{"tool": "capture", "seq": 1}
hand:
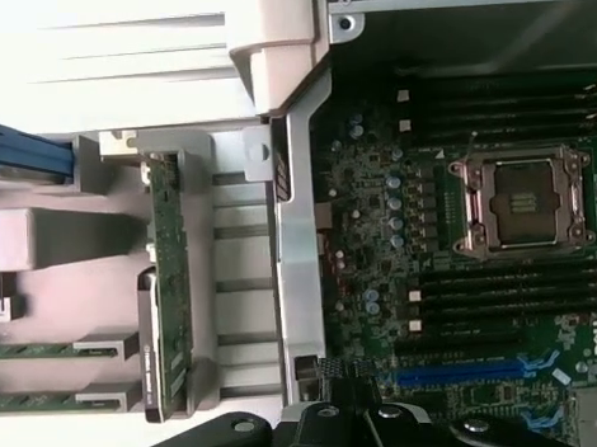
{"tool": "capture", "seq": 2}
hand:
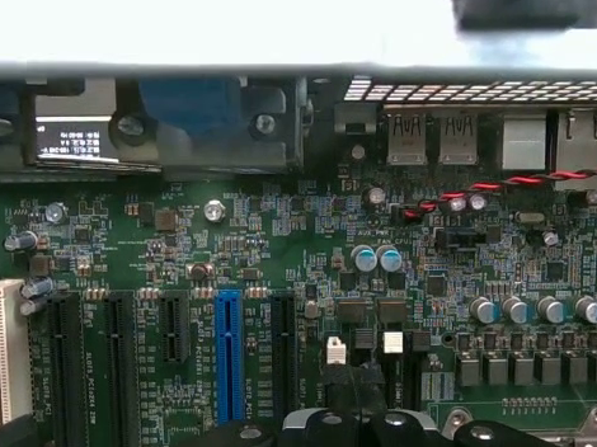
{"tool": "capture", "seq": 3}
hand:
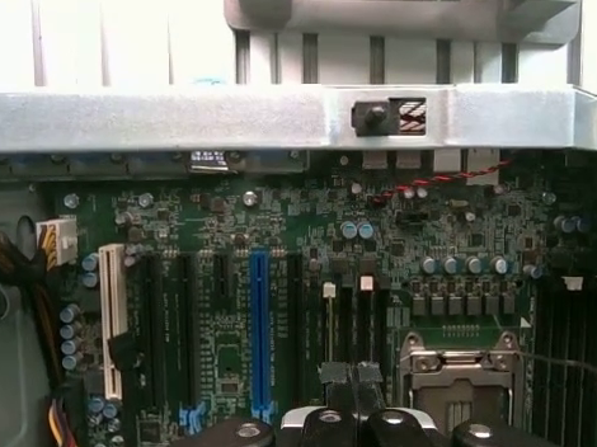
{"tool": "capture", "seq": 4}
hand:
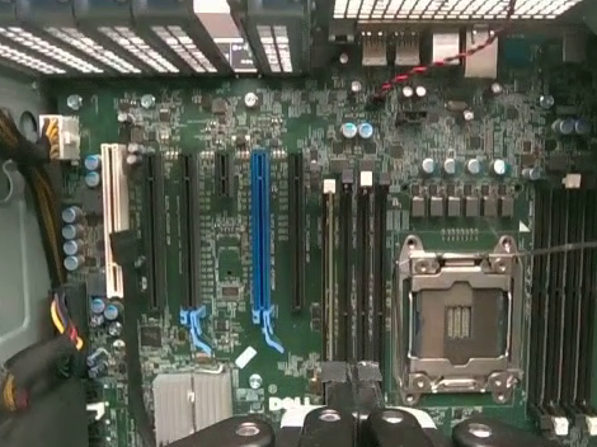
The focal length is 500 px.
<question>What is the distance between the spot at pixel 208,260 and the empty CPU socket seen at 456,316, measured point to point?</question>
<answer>5.9 in</answer>
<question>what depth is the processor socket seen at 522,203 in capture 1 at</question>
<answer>13.6 in</answer>
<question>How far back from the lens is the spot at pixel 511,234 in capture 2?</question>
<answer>7.4 in</answer>
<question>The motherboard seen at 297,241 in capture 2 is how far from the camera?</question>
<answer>7.4 in</answer>
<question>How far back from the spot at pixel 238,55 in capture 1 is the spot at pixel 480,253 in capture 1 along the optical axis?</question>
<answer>5.2 in</answer>
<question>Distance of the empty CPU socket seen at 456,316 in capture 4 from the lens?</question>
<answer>11.5 in</answer>
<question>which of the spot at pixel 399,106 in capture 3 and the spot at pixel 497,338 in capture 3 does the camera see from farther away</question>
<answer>The spot at pixel 497,338 in capture 3</answer>
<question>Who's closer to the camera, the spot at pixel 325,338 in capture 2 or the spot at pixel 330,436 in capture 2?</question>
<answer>The spot at pixel 330,436 in capture 2</answer>
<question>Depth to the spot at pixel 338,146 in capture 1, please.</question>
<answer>13.8 in</answer>
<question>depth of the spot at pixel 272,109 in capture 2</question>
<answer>3.0 in</answer>
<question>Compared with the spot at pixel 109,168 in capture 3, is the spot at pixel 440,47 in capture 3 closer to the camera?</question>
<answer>No</answer>
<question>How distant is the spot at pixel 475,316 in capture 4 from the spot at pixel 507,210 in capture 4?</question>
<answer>2.6 in</answer>
